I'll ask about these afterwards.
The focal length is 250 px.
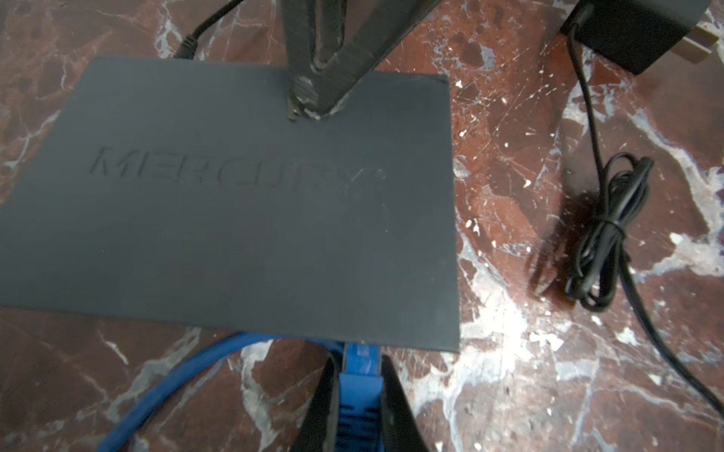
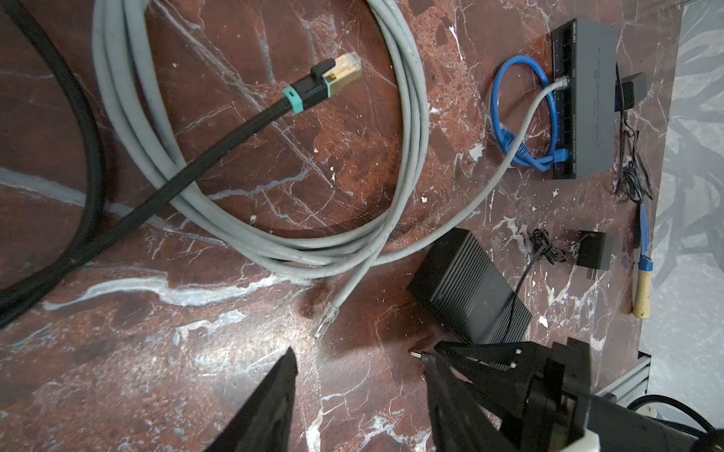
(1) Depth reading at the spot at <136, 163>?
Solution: 11.6 cm
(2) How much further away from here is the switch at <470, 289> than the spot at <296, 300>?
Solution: 4.5 cm
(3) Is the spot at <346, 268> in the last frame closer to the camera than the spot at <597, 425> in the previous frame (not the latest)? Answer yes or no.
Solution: No
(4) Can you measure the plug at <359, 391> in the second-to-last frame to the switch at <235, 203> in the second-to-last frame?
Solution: 7.3 cm
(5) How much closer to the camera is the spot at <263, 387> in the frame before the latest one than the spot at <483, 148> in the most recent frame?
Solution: 15.3 cm
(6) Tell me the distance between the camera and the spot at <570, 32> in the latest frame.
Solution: 27.5 cm
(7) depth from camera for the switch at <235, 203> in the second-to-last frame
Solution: 9.3 cm
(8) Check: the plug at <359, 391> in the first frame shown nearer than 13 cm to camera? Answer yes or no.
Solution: Yes
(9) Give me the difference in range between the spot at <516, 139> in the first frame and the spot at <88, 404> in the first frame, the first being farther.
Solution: 3.2 cm
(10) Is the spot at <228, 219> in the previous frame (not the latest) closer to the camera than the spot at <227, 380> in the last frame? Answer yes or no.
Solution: Yes
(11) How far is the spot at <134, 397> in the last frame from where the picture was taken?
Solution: 13.6 cm
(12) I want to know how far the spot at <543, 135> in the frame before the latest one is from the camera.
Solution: 13.0 cm
